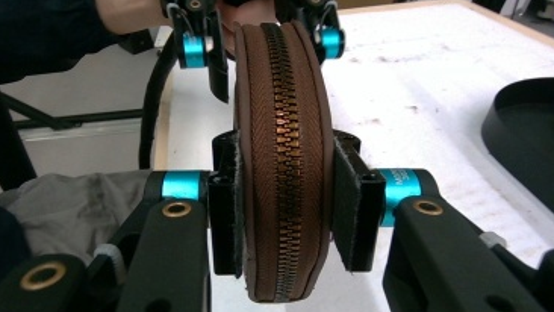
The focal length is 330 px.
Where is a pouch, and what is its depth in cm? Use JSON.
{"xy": [280, 146], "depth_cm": 8.9}
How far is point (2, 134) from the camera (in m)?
0.454
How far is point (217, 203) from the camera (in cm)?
7.9
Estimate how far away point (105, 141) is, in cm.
155.2
